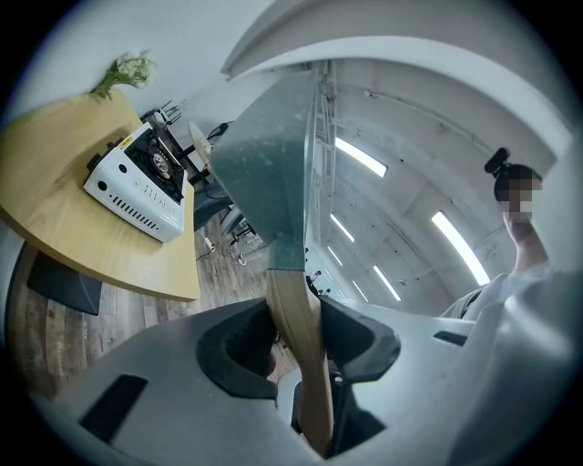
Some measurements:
Is the handle less than 5 cm out from the lens? Format: JSON
Answer:
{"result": false}
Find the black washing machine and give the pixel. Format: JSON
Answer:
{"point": null}
